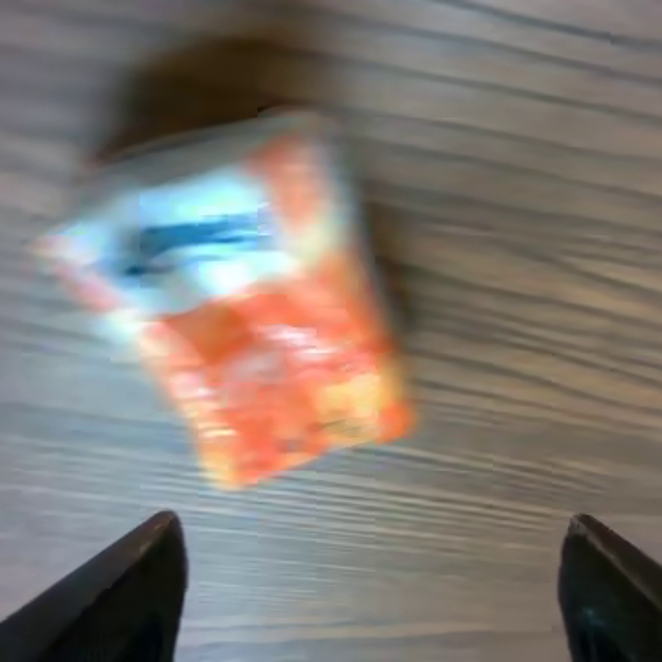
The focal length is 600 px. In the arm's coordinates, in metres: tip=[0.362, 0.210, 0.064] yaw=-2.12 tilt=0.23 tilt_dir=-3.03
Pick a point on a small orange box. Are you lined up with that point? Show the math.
Small orange box: at (249, 304)
Where the gripper would land: (345, 393)
Offset right in the picture ≈ -0.017 m
Offset up in the picture ≈ 0.022 m
Picture right, in the arm's axes = (cos(yaw), sin(yaw)) = (cos(-2.12), sin(-2.12)) = (-0.522, -0.853)
Picture up, in the arm's axes = (-sin(yaw), cos(yaw)) = (0.853, -0.522)
Move = offset right * picture right + offset up * picture up = -0.017 * (-0.522, -0.853) + 0.022 * (0.853, -0.522) = (0.028, 0.003) m
New position = tip + move = (0.362, 0.210) + (0.028, 0.003) = (0.390, 0.213) m
Length of the move = sqrt(0.028^2 + 0.003^2) = 0.028 m
Lined up (within 0.02 m)? 0.028 >= 0.02, so no
